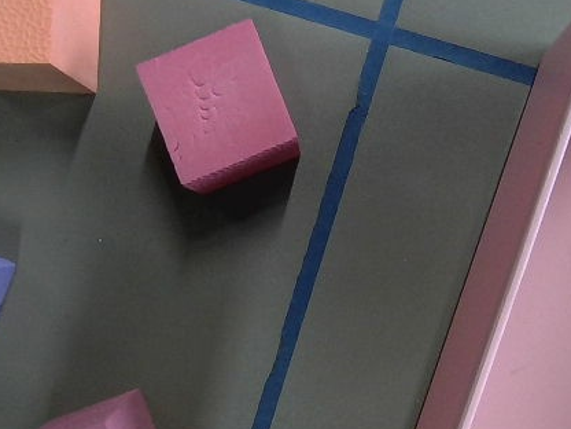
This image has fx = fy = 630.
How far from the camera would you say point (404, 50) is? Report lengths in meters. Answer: 0.358m
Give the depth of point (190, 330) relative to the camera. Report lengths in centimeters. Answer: 36.2cm
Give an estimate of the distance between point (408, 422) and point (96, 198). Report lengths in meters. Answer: 0.219m
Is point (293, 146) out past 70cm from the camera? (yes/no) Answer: no
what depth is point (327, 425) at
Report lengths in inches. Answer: 14.0in
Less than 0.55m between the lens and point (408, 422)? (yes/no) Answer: yes
